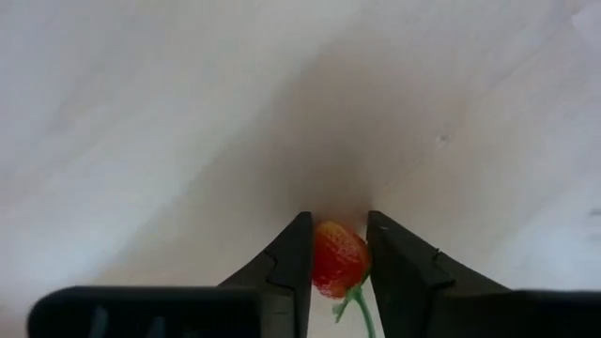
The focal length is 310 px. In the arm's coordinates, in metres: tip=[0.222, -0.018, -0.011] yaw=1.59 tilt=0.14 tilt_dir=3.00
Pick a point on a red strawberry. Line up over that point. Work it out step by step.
Red strawberry: at (338, 260)
Where the gripper would land: (331, 225)
Error right in the image ≈ 0.000 m
Error up in the image ≈ -0.002 m
Image right, in the arm's axes = (cos(yaw), sin(yaw)) = (cos(1.59), sin(1.59)) = (-0.019, 1.000)
Image up, in the arm's axes = (-sin(yaw), cos(yaw)) = (-1.000, -0.019)
Move = error right × image right + error up × image up = 0.000 × (-0.019, 1.000) + (-0.002) × (-1.000, -0.019) = (0.002, 0.000) m
Goal = tip + move = (0.222, -0.018) + (0.002, 0.000) = (0.224, -0.018) m
Length of the move = √(0.002² + 0.000²) = 0.002 m
Lined up before moving (within 0.02 m)? 0.002 < 0.02, so yes
